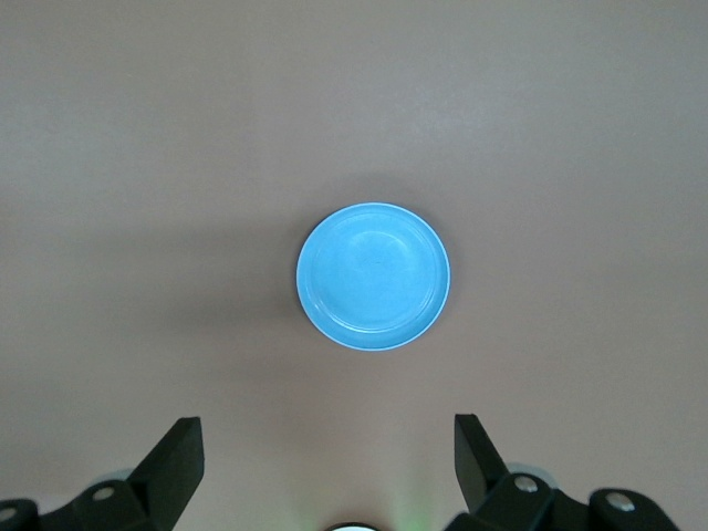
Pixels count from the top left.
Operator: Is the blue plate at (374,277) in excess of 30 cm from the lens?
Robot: yes
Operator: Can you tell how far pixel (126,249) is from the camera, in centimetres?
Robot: approx. 57 cm
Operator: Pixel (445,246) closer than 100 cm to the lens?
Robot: yes
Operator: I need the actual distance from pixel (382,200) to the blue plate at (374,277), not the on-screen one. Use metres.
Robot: approx. 0.10 m
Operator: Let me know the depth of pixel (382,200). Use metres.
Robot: approx. 0.55 m
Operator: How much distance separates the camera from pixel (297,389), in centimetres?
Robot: approx. 62 cm
